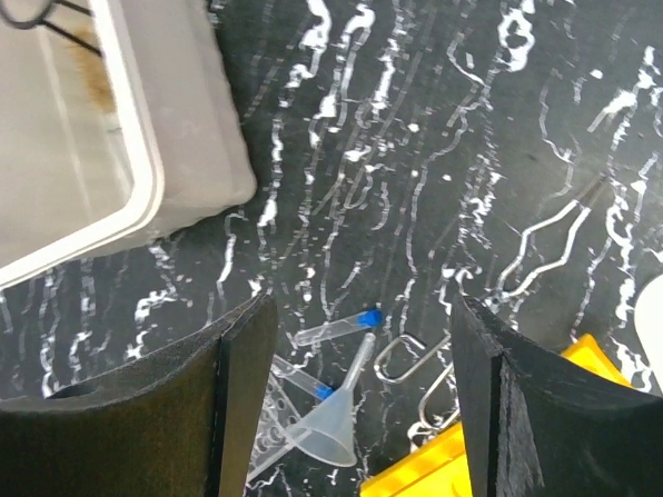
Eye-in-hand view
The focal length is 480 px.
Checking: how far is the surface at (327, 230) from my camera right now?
42.2 cm.
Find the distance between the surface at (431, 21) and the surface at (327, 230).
18.8 cm.
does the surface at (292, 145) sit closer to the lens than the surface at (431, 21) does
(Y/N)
N.
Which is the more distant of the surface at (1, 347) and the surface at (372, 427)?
The surface at (1, 347).
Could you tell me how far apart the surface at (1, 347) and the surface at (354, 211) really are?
53.8 cm.
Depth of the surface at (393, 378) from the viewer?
39.8 cm.
